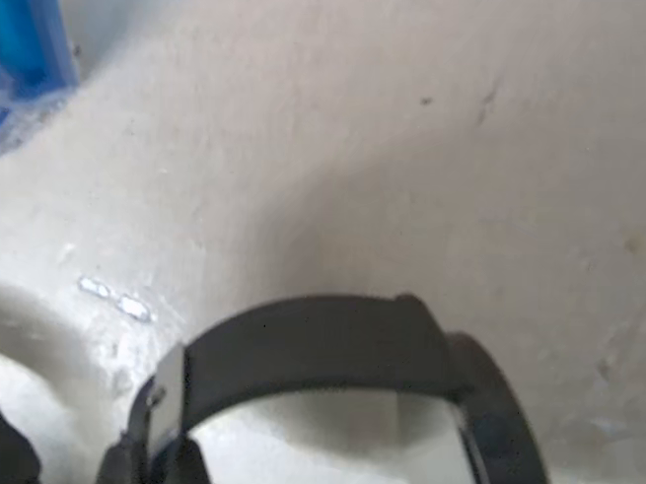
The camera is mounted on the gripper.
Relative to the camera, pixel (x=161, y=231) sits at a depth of 14 cm.
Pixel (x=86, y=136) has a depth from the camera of 14 cm.
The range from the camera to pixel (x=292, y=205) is 14 cm.
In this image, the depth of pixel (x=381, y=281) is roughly 14 cm.
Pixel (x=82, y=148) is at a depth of 14 cm.
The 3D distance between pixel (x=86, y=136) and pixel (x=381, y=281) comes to 7 cm.
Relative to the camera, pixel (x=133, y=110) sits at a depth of 13 cm.
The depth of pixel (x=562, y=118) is 14 cm.
